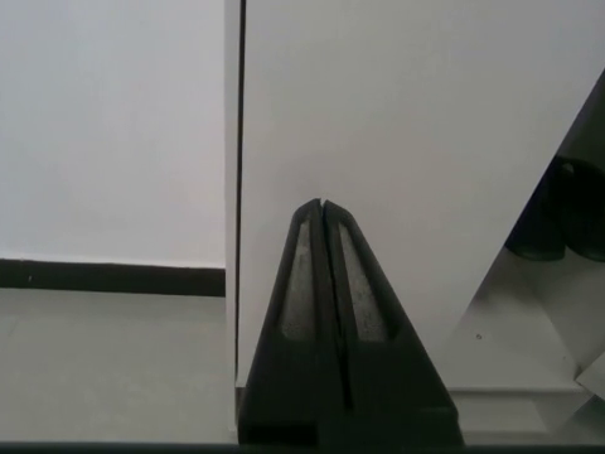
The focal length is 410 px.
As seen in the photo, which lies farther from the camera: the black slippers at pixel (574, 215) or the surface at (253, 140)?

black slippers at pixel (574, 215)

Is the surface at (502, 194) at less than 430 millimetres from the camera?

yes

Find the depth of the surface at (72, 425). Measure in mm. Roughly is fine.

529

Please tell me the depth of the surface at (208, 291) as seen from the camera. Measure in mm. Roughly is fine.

688

